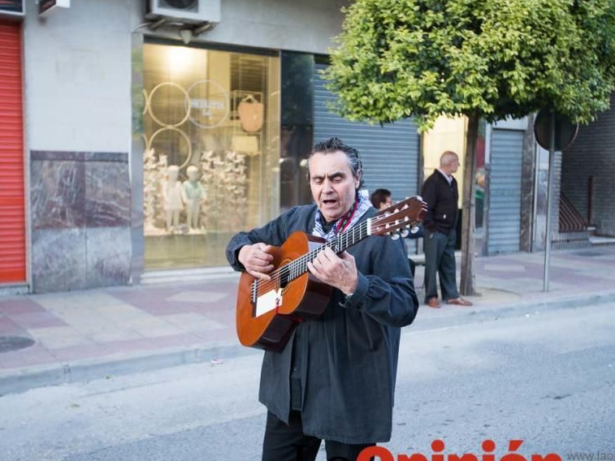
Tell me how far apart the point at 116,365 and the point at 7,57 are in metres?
5.05

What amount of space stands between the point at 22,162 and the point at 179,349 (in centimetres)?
431

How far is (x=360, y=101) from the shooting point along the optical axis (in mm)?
8441

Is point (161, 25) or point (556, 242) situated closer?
point (161, 25)

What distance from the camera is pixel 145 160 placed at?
1061 centimetres

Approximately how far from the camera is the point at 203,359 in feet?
22.1

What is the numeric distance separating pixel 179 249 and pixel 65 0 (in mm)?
4022

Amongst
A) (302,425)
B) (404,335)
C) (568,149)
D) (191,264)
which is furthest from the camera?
(568,149)

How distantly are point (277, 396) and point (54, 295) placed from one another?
24.3 ft

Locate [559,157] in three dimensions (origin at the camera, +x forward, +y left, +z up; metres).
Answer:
(15.05, -5.29, 1.53)

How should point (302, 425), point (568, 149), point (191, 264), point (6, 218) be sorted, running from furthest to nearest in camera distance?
point (568, 149)
point (191, 264)
point (6, 218)
point (302, 425)

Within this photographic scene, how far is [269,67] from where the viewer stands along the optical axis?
1155cm

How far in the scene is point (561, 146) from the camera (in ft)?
31.9

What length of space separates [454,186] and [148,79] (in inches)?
185

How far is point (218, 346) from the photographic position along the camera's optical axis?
22.4 ft

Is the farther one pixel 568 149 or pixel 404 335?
pixel 568 149

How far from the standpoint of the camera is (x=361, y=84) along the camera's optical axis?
27.5 feet

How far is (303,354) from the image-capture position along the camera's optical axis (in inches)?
105

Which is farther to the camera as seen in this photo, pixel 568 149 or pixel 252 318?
pixel 568 149

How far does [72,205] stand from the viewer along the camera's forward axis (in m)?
9.67

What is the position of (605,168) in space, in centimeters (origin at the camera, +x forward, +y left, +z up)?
(1645, -685, 143)

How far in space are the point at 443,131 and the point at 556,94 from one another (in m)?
5.48

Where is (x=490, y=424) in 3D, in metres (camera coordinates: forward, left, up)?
(4.93, -1.26, -1.34)
